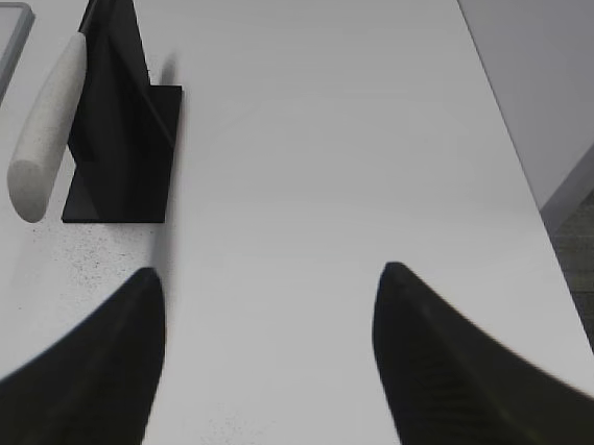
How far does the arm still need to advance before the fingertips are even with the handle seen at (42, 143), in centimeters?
Roughly 14.4 cm ahead of the tips.

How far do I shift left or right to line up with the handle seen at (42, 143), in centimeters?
Around 11.0 cm left.

